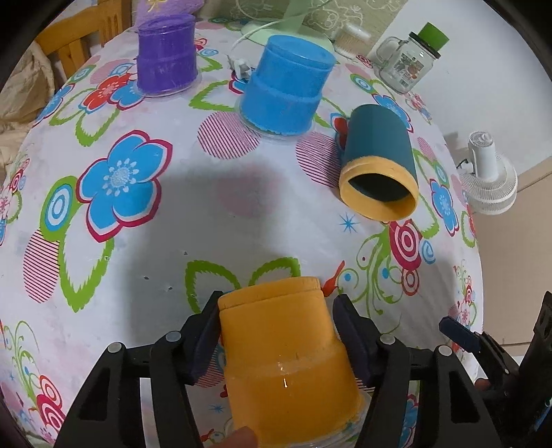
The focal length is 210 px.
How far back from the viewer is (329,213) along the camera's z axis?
16.4 cm

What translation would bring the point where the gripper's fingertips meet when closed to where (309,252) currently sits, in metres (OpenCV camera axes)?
(0.022, -0.027, 0.020)

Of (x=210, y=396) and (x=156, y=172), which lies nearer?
(x=210, y=396)

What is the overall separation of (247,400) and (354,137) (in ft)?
0.62

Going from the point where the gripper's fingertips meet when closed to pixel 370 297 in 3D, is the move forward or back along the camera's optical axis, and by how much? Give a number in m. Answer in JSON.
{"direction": "forward", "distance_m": 0.025}

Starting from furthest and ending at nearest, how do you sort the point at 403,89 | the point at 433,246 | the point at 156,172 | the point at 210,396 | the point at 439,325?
the point at 403,89, the point at 433,246, the point at 439,325, the point at 156,172, the point at 210,396

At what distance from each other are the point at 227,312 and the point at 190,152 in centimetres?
12.3

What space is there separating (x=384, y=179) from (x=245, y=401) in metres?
0.20

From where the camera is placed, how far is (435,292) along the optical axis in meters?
0.18

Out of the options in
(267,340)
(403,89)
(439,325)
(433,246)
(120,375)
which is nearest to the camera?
(120,375)

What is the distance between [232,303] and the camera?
0.09 m

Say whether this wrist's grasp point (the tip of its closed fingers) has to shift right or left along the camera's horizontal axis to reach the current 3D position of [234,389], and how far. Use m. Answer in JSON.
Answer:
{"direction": "left", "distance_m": 0.020}

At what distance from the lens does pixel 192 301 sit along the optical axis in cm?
12.0

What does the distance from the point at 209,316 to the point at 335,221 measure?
0.387ft

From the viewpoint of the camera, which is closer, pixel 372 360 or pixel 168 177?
pixel 372 360

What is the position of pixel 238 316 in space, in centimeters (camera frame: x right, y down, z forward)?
(-1.7, 3.3, 8.9)

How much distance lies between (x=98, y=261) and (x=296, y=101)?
0.591 ft

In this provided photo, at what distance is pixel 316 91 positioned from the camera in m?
0.13

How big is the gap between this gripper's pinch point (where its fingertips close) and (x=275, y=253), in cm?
2.9

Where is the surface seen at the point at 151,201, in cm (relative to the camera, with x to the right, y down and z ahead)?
(-8.9, -2.7, 12.7)

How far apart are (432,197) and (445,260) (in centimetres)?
8.5

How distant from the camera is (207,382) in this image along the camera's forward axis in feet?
0.35

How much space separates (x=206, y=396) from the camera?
0.10m

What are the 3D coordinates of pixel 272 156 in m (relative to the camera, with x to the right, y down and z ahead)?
(-0.005, -0.068, 0.163)

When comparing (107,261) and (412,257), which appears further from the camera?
(412,257)

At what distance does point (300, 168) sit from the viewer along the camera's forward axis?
0.17 meters

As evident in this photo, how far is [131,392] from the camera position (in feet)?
0.16
